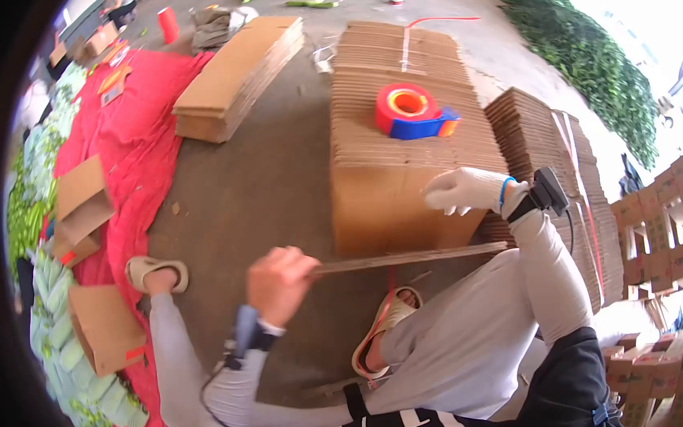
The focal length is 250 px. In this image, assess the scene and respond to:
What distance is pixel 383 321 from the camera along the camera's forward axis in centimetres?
57.8

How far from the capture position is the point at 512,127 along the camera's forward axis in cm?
55.4

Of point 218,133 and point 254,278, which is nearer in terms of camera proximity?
point 254,278

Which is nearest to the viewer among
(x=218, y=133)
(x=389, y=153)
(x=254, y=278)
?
(x=254, y=278)

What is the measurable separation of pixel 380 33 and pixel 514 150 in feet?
1.842

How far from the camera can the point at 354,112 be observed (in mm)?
511

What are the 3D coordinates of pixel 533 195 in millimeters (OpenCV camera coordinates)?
(253, -25, 257)

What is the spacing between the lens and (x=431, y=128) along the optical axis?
471 millimetres

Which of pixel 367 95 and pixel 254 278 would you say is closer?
pixel 254 278

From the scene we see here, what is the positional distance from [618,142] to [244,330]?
2349 mm

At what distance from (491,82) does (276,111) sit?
107.8 centimetres

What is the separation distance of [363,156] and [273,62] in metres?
0.703

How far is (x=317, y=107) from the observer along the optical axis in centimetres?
91.4

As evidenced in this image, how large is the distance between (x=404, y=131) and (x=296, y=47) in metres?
0.849

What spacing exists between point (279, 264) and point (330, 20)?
1.482 m

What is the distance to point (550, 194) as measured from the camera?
0.802ft

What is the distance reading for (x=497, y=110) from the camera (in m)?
0.592

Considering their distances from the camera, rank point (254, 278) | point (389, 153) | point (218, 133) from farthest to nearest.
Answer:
point (218, 133) > point (389, 153) > point (254, 278)

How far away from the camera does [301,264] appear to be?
33.9 cm

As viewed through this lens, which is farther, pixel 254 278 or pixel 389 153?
pixel 389 153

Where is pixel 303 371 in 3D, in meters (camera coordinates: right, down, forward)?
(-0.124, 0.433, 0.586)

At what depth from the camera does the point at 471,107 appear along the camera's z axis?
0.528m

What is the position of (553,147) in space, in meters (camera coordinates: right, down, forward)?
(0.586, -0.193, 0.491)
